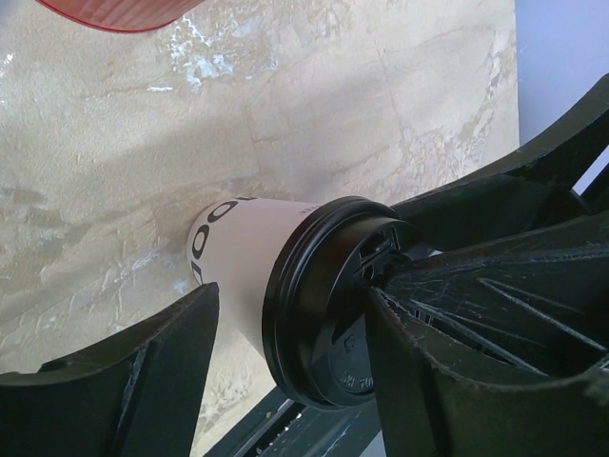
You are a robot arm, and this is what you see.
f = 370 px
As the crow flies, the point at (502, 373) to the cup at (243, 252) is twelve centimetres.
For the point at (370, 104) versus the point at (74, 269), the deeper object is the point at (370, 104).
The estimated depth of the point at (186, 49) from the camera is twenty centimetres.
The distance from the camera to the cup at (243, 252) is seventeen centimetres.
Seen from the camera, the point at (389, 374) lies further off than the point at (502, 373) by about four centimetres.
